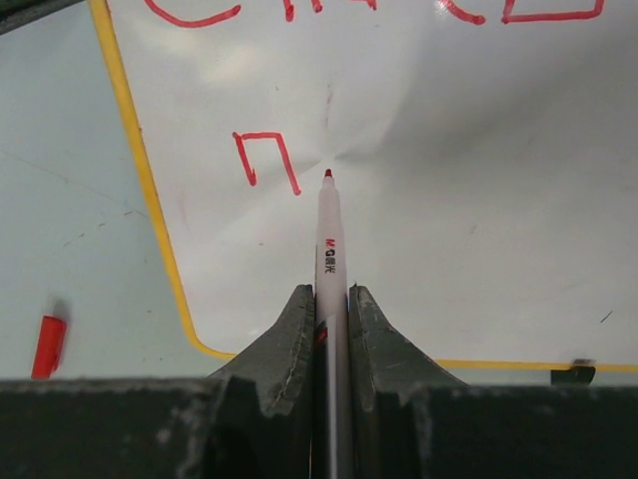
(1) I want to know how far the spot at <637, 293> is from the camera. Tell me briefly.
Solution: The spot at <637, 293> lies at roughly 25.3 cm from the camera.
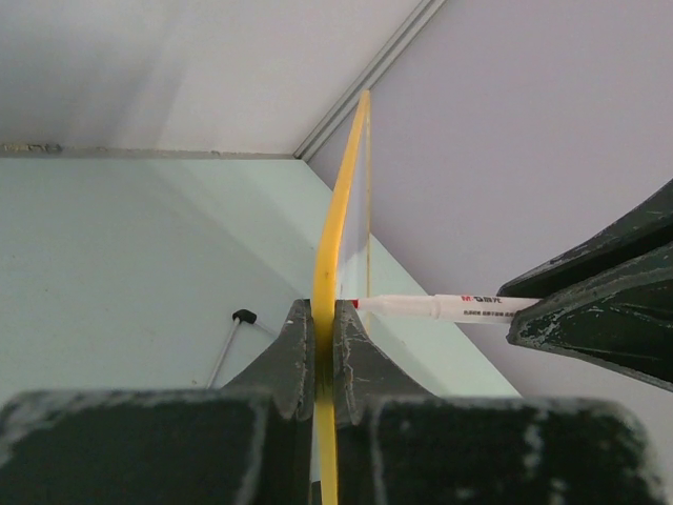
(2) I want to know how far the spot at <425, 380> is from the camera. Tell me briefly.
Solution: The spot at <425, 380> lies at roughly 61.1 cm from the camera.
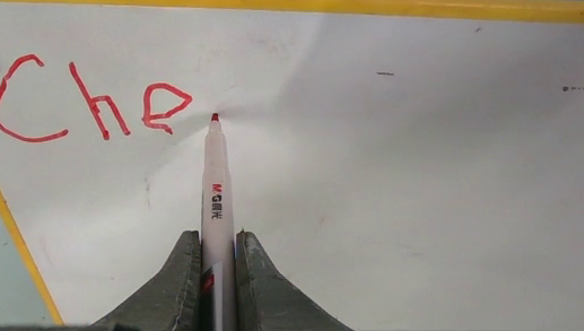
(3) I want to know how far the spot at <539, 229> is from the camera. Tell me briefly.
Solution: The spot at <539, 229> lies at roughly 24.0 cm from the camera.
